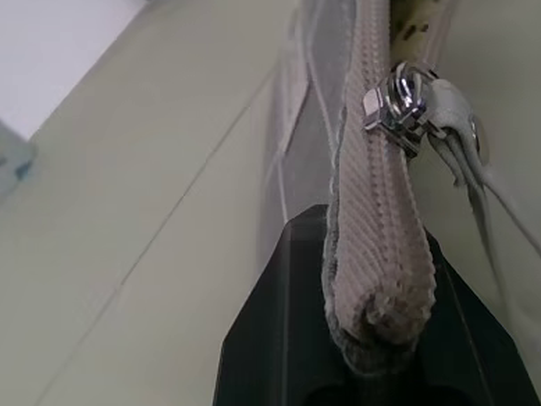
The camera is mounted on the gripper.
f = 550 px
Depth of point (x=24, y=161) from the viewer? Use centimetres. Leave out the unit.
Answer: 52.1
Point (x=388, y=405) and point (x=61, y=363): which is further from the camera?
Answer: point (x=61, y=363)
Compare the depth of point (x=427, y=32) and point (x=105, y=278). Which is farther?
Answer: point (x=105, y=278)
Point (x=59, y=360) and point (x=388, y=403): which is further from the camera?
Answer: point (x=59, y=360)
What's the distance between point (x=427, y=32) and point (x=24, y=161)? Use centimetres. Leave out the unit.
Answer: 50.0
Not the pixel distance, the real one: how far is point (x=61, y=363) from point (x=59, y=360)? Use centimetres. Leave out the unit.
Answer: 0.5
